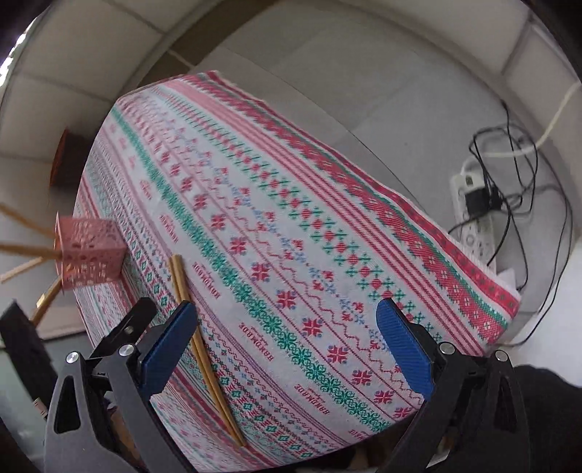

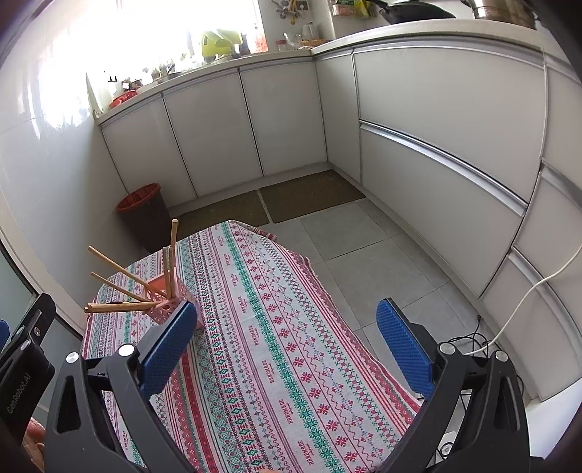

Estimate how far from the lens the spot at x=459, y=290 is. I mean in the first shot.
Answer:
0.121 m
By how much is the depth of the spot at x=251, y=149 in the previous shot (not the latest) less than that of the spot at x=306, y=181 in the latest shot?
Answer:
1.138 m
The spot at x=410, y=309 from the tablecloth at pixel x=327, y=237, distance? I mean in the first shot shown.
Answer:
0.076 m
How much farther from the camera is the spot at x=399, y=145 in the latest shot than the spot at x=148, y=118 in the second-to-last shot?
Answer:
0.400 m
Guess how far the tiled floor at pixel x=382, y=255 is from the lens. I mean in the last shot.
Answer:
0.788 m
